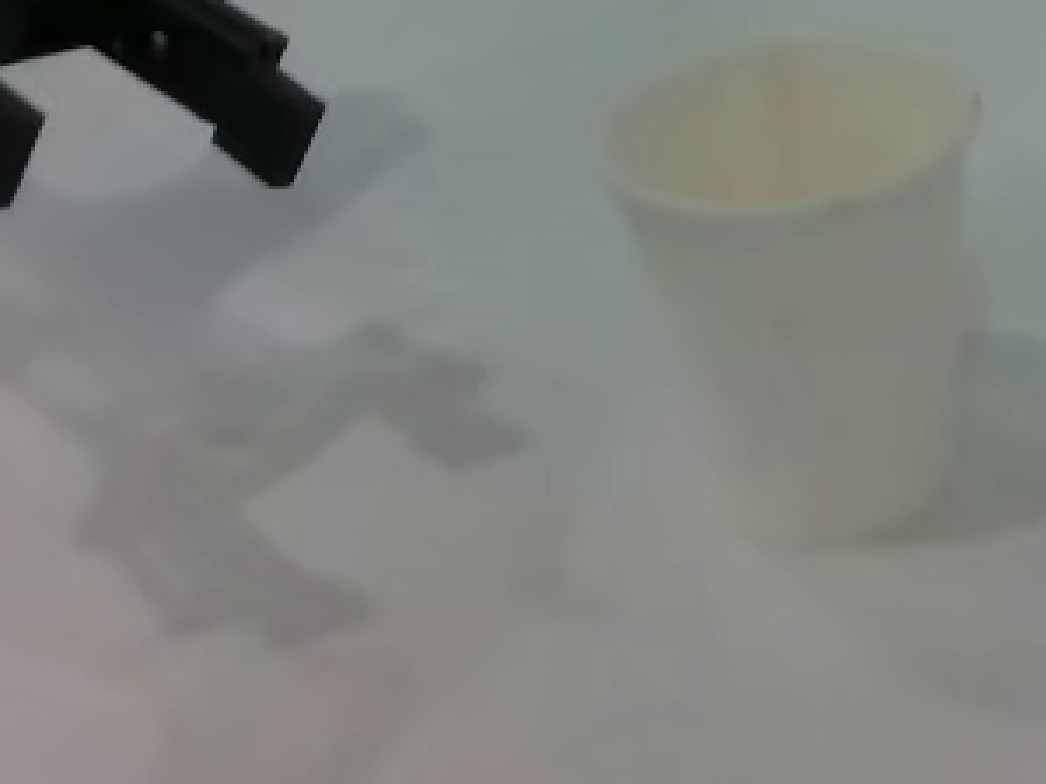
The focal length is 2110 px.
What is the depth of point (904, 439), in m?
0.401
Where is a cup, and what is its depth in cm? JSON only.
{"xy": [851, 243], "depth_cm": 36.9}
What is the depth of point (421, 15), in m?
0.648
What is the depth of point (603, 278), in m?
0.502
